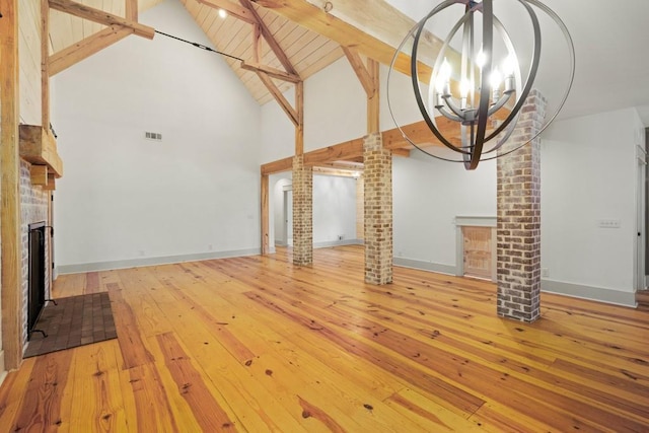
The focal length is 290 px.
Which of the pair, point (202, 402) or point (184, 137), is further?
point (184, 137)

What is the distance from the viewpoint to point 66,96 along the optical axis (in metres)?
5.86

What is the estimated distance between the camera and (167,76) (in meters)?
7.02

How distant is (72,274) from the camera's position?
589cm

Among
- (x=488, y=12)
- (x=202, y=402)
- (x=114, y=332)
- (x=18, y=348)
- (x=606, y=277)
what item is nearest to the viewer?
(x=488, y=12)

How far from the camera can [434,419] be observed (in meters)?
1.77

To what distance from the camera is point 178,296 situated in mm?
4371

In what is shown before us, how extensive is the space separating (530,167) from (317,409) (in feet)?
10.4

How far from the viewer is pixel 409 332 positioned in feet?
9.89

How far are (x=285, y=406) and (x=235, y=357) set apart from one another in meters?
0.82

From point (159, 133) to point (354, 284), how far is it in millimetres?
5711

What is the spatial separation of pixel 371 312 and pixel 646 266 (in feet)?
15.5

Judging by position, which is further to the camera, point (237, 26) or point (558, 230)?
point (237, 26)

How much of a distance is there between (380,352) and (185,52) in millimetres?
8028

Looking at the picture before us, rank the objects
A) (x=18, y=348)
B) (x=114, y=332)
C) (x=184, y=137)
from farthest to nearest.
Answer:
(x=184, y=137) → (x=114, y=332) → (x=18, y=348)

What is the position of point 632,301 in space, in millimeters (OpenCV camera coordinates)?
(3884, 1075, 3715)

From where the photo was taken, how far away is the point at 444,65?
4.58 feet

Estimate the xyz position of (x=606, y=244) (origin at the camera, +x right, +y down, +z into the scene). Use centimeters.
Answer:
(374, 38, 390)

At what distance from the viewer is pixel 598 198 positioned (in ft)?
13.0

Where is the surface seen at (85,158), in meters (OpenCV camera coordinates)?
(-4.93, -1.19, 6.07)

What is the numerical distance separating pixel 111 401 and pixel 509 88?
2.94m

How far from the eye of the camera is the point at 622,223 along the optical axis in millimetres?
3785
